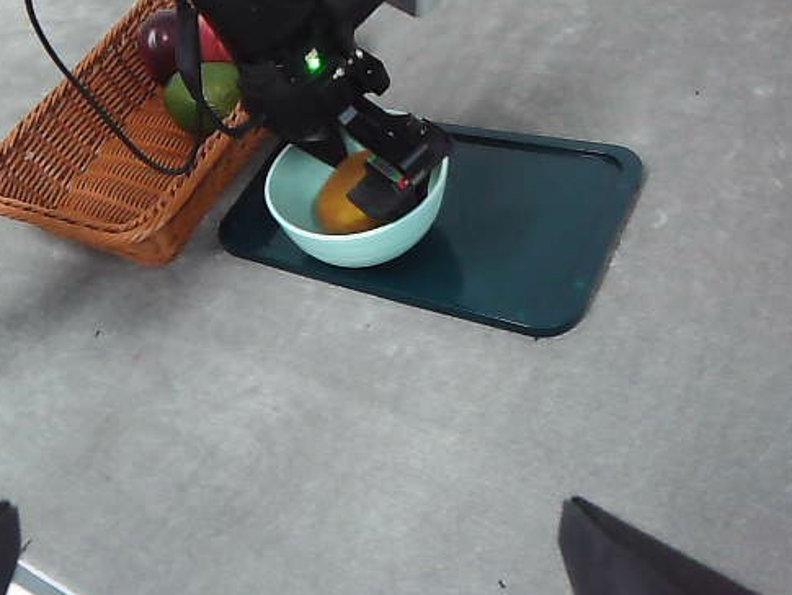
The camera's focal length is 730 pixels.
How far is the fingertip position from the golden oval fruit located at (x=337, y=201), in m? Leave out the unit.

0.38

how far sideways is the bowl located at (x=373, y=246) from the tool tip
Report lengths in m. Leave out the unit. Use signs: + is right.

+0.05

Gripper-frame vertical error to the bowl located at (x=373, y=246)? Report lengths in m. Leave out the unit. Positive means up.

-0.03

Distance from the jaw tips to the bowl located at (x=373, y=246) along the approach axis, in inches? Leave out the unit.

13

